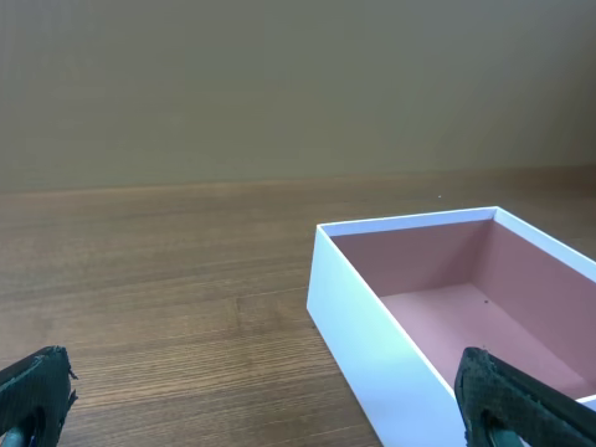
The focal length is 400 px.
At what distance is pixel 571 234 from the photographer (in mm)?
572

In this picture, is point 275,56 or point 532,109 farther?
point 532,109

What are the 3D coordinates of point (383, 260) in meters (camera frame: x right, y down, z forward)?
(0.077, 0.033, 0.374)

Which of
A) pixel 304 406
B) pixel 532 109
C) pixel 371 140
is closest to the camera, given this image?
pixel 304 406

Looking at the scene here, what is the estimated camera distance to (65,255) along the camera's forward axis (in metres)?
0.419

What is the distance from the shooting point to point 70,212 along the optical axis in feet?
1.647

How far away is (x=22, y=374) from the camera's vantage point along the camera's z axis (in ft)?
0.241

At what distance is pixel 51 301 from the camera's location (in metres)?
0.355

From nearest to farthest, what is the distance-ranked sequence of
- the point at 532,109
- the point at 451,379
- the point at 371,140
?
the point at 451,379, the point at 371,140, the point at 532,109

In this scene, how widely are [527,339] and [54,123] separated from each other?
0.600 m

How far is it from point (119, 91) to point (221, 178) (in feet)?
0.626

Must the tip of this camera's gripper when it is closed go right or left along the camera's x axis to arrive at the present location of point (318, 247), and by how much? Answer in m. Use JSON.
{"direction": "right", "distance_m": 0.025}

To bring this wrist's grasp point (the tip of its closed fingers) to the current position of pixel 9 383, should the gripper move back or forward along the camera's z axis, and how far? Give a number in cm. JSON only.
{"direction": "back", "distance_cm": 2.5}

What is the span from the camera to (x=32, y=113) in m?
0.502

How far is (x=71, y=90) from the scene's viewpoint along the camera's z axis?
50.2cm

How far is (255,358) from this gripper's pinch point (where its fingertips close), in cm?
24.2

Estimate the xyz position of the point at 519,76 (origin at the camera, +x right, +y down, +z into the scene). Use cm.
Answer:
(36.8, -24.6, 69.9)

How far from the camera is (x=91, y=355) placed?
306mm

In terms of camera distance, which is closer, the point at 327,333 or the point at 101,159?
the point at 327,333

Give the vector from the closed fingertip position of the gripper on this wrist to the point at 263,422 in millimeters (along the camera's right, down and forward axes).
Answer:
(-15, 103, 179)

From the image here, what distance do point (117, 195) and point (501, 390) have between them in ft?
1.857

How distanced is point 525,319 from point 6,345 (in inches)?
17.62

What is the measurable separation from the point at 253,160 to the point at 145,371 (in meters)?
0.395

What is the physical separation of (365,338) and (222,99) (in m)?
0.416

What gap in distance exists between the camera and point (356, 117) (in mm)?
647

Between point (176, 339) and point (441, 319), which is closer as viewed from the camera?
point (176, 339)

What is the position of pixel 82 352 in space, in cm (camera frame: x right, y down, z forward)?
(-17.2, 10.3, 30.8)
